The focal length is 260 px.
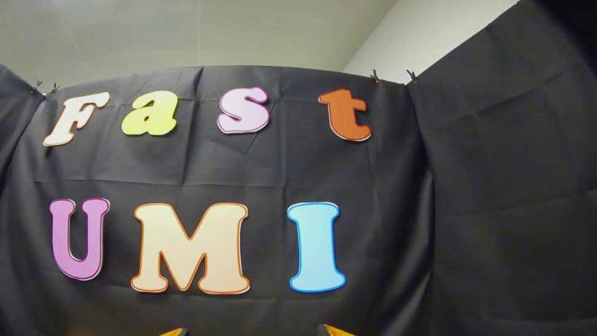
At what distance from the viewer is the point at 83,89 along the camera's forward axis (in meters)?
0.89

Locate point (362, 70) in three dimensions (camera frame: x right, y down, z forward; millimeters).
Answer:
(618, -1049, 2188)

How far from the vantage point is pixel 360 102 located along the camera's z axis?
3.615ft

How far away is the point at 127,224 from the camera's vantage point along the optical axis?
64.0cm

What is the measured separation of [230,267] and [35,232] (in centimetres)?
76.1

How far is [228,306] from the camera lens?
613 mm

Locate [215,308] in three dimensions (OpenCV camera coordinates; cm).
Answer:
(-23.1, 45.4, 60.2)

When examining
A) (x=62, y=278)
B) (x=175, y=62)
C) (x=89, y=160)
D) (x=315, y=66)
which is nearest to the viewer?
(x=62, y=278)

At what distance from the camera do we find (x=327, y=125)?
0.99 m

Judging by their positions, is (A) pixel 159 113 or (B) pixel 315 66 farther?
(B) pixel 315 66

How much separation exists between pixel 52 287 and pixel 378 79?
1745 millimetres

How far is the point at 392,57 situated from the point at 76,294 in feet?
7.84

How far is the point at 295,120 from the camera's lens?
3.194 feet

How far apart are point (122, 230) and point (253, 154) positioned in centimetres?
52.1

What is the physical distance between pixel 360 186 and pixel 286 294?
482 millimetres

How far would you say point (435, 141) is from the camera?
0.99m

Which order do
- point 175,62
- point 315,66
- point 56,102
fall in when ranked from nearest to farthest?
point 56,102
point 175,62
point 315,66

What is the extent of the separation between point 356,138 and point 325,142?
0.433 ft

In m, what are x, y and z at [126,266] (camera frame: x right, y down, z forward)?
(-0.511, 0.318, 0.582)

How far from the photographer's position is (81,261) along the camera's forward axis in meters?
0.53

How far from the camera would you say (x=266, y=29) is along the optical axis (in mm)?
2042

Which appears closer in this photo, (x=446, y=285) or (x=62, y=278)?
(x=62, y=278)

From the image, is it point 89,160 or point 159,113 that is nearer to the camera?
point 89,160
